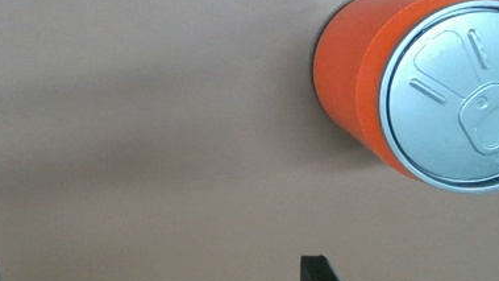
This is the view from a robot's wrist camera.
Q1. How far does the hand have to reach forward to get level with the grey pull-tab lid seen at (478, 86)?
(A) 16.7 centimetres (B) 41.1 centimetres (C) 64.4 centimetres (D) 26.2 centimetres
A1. (D) 26.2 centimetres

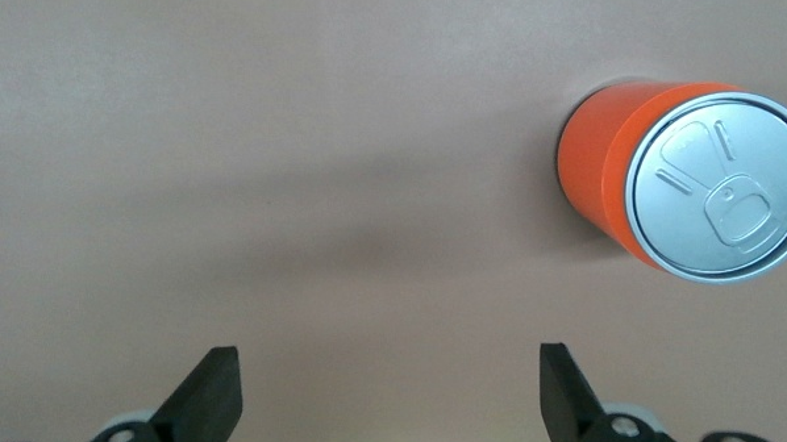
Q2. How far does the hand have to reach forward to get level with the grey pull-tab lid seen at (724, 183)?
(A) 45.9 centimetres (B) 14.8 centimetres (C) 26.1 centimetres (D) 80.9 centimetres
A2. (C) 26.1 centimetres

